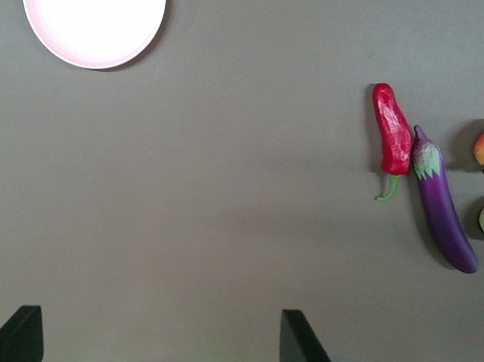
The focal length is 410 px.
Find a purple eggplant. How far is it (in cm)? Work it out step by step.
Position in the image: (450, 238)
Edge pixels: (415, 133), (462, 271)
Span in pixels = √((462 − 415)² + (271 − 133)²) = 146 px
Actual span ≈ 23.0 cm
Depth = focal length × actual span / span in pixels = 410 × 23.0 / 146 = 64.6 cm
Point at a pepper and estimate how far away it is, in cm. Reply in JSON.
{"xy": [394, 127], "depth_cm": 56.9}
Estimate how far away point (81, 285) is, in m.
0.675
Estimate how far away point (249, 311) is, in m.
0.673
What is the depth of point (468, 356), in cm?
67.5
